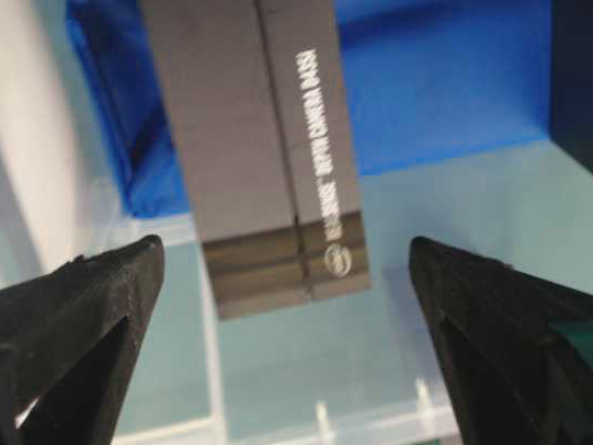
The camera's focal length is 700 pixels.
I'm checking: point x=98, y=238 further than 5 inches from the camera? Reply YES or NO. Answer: YES
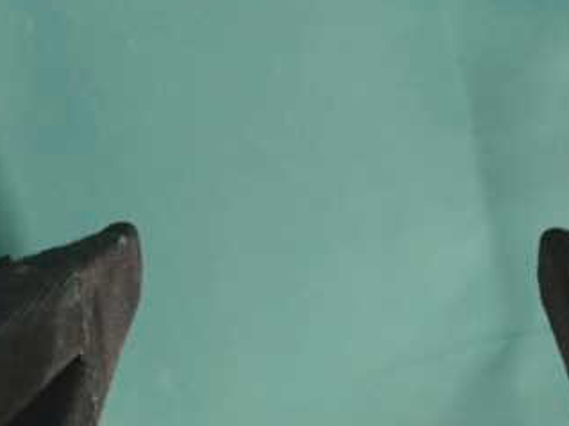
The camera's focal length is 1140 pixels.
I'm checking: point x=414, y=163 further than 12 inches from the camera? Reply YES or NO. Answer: YES
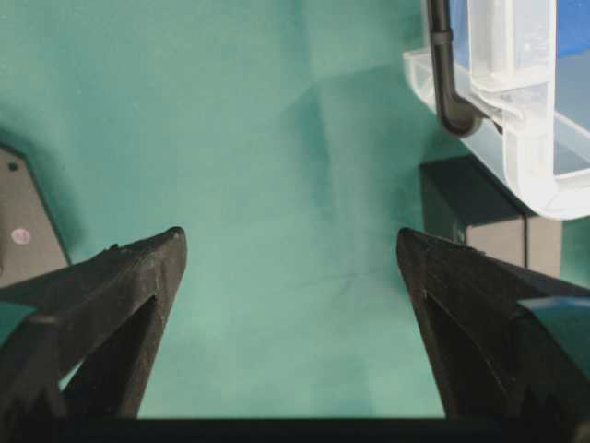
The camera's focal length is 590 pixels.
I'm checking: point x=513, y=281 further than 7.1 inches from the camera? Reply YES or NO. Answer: NO
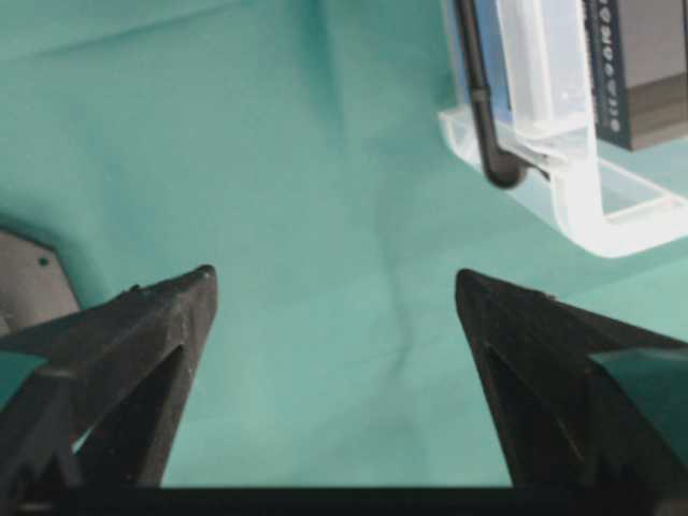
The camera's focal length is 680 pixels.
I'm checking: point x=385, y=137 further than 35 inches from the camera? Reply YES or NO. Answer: NO
